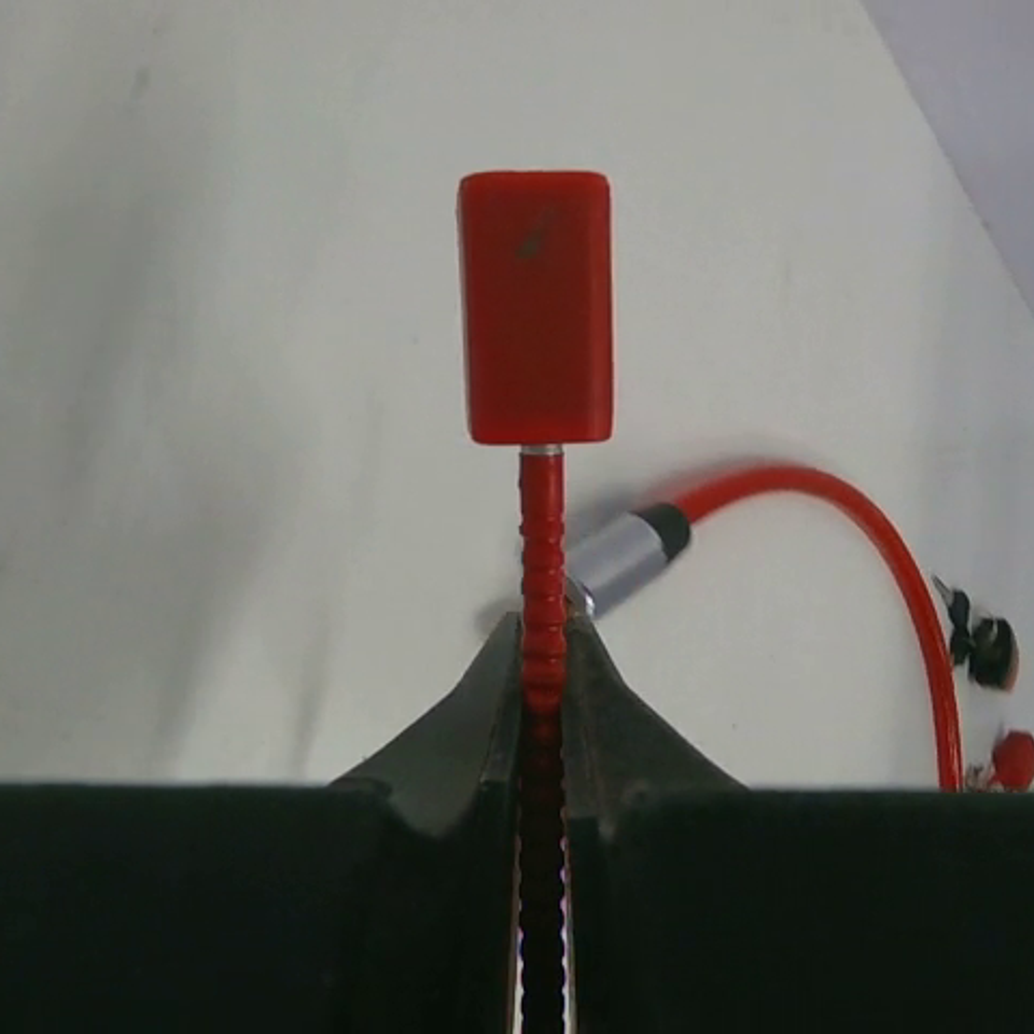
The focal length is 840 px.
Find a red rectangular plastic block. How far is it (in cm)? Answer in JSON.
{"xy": [531, 227], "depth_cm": 9.5}
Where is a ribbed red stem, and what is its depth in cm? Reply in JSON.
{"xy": [541, 472], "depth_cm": 10.2}
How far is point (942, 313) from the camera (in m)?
0.535
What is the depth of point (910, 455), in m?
0.488
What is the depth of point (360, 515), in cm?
21.6
